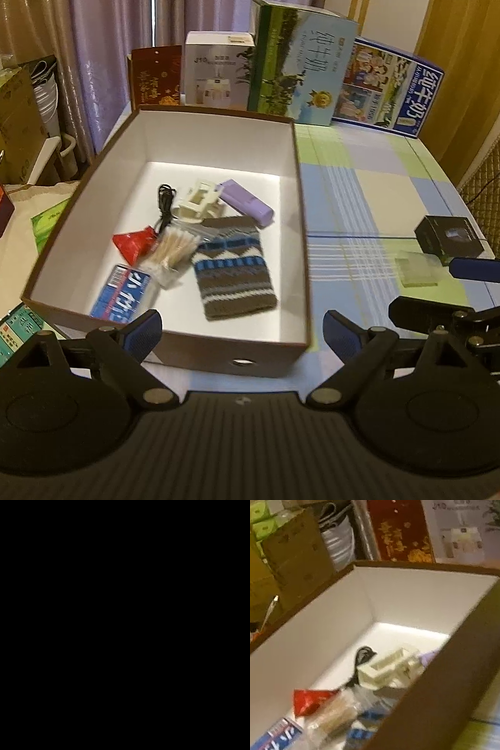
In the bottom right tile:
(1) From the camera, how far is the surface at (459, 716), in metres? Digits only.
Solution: 0.346
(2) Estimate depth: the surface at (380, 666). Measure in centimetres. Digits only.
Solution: 44.2
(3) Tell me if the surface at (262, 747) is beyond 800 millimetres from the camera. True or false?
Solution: false
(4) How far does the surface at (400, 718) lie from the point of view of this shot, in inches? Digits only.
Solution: 10.3
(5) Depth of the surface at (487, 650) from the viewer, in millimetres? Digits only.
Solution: 376
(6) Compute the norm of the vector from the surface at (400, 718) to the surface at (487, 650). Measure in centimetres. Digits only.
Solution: 16.2
